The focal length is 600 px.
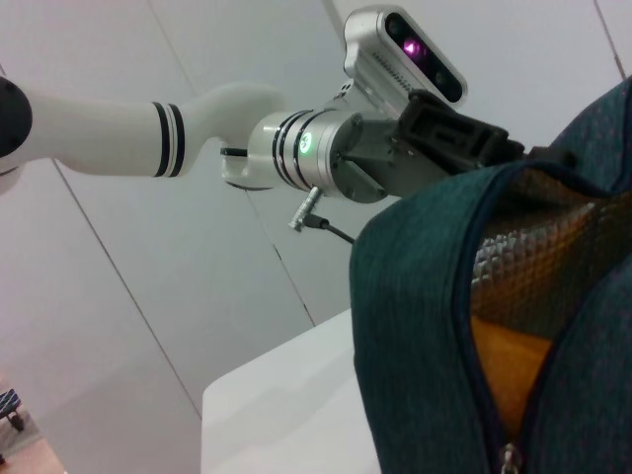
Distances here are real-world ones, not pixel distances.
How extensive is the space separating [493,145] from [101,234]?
1340 millimetres

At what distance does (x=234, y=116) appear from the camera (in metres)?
0.489

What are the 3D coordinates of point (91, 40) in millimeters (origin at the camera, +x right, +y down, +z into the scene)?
(-531, -457, 1387)

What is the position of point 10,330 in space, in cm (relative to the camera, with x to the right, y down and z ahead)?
(-75.4, 21.9, 145.8)

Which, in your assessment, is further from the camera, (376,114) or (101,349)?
(101,349)

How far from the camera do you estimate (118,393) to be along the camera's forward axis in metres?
1.507

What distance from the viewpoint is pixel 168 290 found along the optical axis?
4.883 ft

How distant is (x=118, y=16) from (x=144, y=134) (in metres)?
1.077

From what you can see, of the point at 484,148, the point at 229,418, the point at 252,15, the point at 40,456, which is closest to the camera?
the point at 484,148

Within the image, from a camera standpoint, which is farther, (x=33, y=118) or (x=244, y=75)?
(x=244, y=75)

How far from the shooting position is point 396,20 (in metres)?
0.401

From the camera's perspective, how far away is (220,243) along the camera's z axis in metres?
1.483

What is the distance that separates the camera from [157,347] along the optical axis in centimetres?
150.2

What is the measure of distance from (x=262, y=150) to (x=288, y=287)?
42.45 inches

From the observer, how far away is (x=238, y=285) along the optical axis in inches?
59.17

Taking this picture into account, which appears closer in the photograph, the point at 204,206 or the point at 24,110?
the point at 24,110

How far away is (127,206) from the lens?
144.8cm

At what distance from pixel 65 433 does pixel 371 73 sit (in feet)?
4.646

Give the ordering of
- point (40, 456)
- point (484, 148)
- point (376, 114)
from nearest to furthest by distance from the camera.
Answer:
1. point (484, 148)
2. point (376, 114)
3. point (40, 456)

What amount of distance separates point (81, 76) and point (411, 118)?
130.8 centimetres

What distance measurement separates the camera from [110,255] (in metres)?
1.460

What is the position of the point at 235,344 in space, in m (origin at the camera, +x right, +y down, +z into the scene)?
(-0.222, 0.266, 1.525)

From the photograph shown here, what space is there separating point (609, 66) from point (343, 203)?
86.5cm
